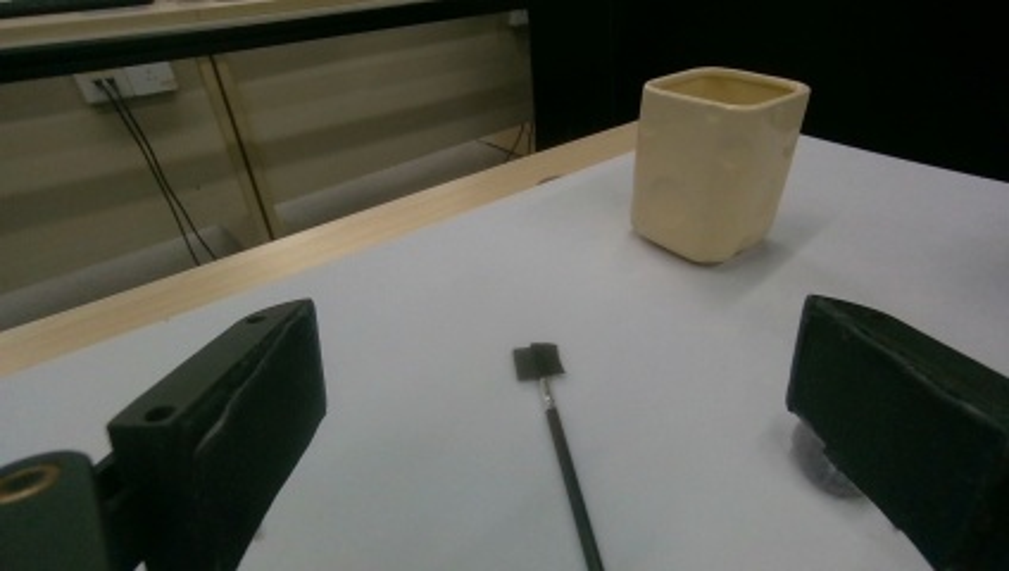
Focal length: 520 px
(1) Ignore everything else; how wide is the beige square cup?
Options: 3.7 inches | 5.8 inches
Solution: 3.7 inches
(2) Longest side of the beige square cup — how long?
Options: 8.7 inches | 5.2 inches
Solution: 5.2 inches
